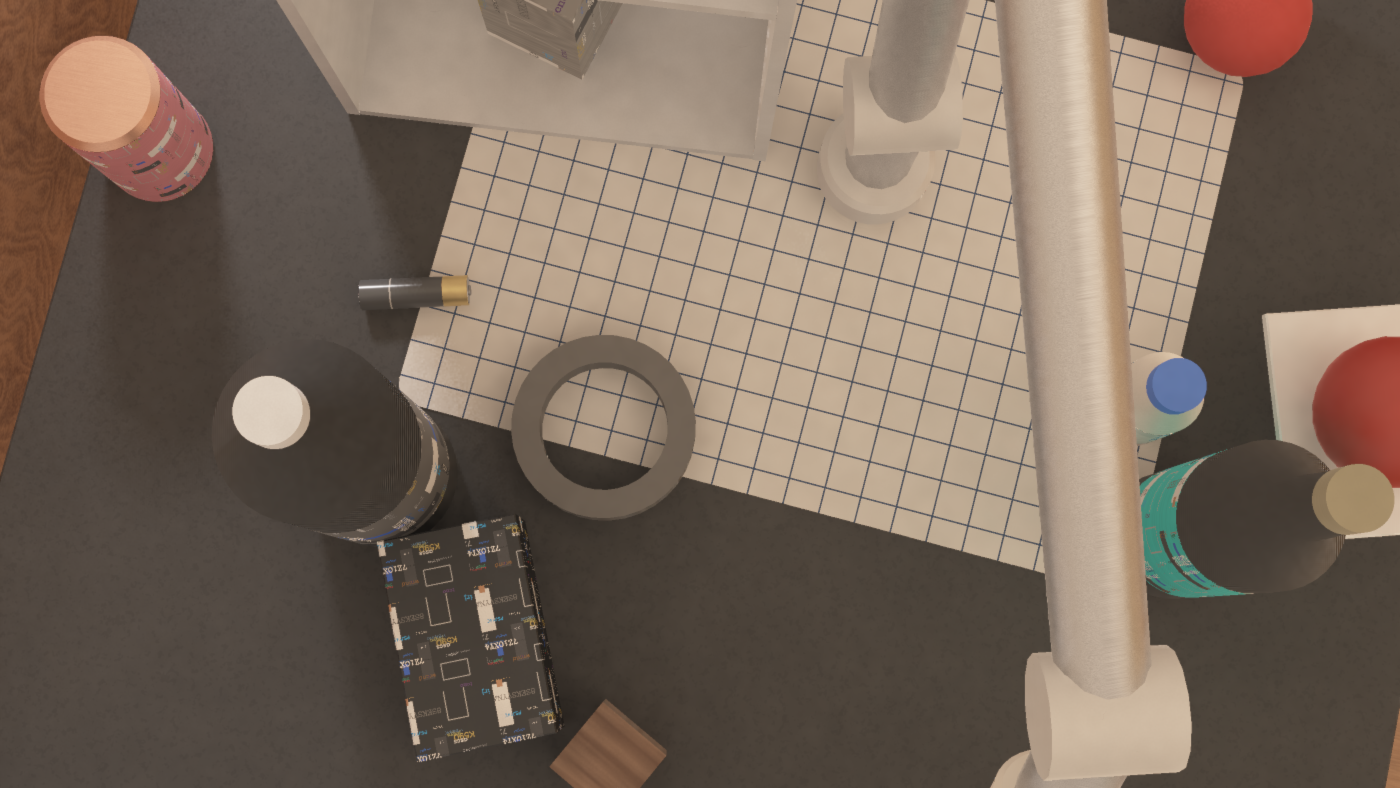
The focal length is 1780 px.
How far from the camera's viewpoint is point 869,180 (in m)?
1.045

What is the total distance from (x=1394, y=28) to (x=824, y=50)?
359mm

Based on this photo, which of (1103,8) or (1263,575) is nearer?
(1103,8)

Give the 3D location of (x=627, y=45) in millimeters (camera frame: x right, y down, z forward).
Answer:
(-45, -215, 1098)

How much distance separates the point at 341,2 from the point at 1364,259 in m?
0.635

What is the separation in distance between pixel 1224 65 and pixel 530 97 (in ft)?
1.381

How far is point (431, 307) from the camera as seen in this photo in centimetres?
108.3

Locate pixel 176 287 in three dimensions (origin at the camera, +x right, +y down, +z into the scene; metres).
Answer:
(-0.319, -0.065, 1.083)

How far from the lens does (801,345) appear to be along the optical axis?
42.63 inches

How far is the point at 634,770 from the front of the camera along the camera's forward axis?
3.291ft

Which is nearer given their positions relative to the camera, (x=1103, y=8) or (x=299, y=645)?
(x=1103, y=8)

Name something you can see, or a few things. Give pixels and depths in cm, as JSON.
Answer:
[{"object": "bottle", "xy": [1254, 519], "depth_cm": 84.8}, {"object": "battery", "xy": [414, 292], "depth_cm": 106.5}]

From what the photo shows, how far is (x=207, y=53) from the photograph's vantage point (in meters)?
1.103

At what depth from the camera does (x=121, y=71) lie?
3.198ft

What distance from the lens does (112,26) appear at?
1343 mm

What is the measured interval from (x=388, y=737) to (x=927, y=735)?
1.046 ft

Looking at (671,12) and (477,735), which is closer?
(477,735)

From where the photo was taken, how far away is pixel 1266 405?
108.3cm
